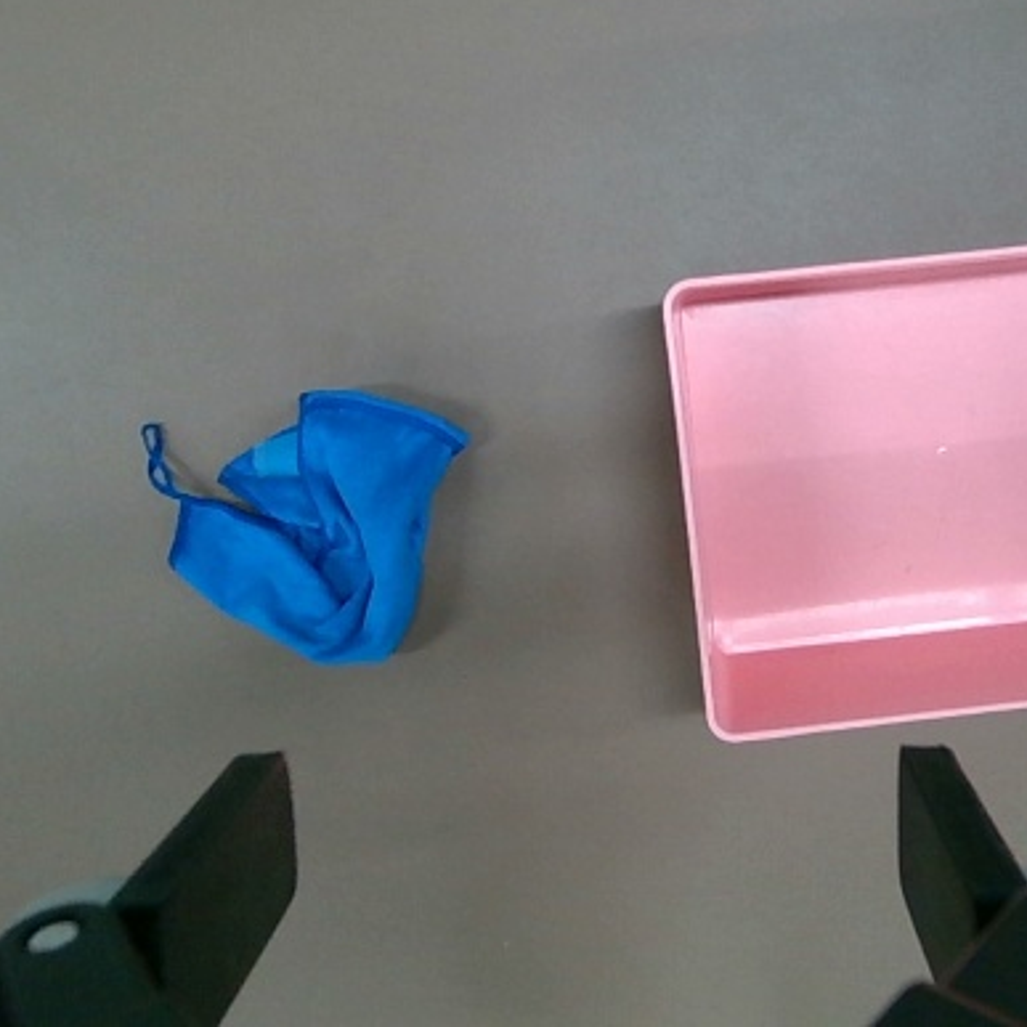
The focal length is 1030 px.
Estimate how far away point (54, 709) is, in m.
0.640
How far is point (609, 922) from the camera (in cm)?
65.9
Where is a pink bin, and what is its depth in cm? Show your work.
Position in the image: (991, 481)
Endpoints: (977, 253), (1023, 704)
Span in the image = √((1023 − 977)² + (704 − 253)²) = 453 px
Real span ≈ 25.8 cm
Distance from the camera = focal length × real span / span in the image = 1030 × 25.8 / 453 = 58.7 cm
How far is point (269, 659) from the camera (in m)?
0.640
